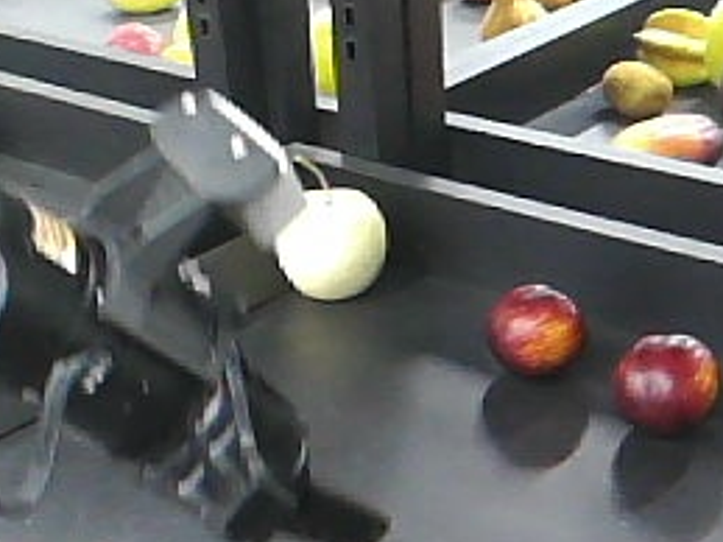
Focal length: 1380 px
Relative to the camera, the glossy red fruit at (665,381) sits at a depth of 31.5 inches.
